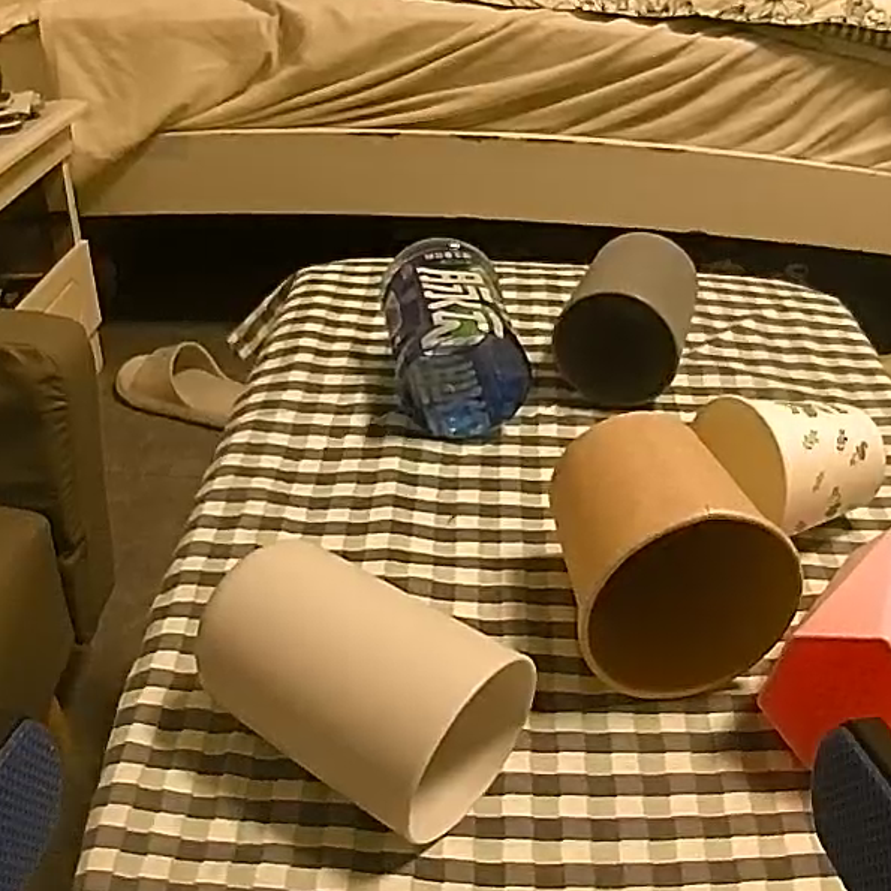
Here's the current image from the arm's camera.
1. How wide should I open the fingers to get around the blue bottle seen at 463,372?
approx. 6.3 cm
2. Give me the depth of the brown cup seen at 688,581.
approx. 36.6 cm
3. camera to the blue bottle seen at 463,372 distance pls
approx. 45.8 cm
